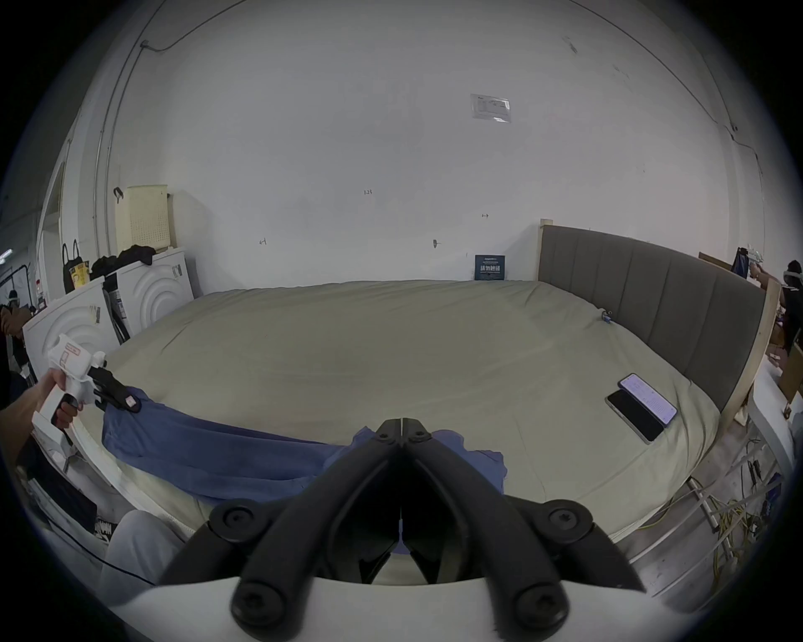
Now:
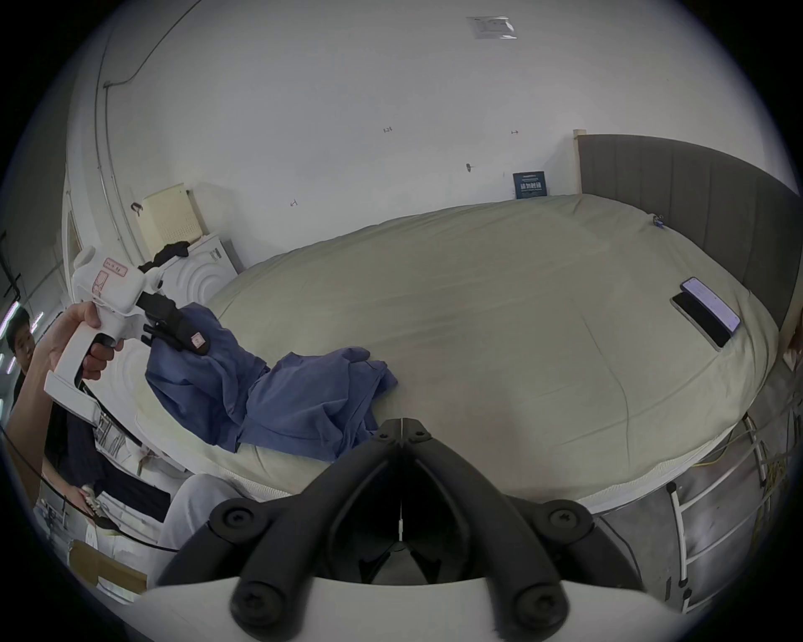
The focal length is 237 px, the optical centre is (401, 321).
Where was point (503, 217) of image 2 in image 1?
[458, 301]
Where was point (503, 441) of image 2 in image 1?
hidden
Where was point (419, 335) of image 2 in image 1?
[359, 421]
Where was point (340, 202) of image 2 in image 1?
[307, 253]
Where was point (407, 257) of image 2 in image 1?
[359, 331]
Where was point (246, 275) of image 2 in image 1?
[202, 303]
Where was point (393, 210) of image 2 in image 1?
[356, 272]
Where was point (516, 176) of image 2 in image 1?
[478, 257]
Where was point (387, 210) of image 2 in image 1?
[349, 271]
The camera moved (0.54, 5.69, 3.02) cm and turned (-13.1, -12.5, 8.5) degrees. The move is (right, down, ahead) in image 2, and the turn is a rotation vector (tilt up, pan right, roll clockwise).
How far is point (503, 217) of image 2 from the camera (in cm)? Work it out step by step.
Match in image 1: (458, 301)
Lens distortion: too large to triangulate
Depth by eye ≈ 71.7 cm
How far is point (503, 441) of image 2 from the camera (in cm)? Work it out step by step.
Match in image 1: hidden, so can't triangulate
Depth by eye ≈ 20.7 cm
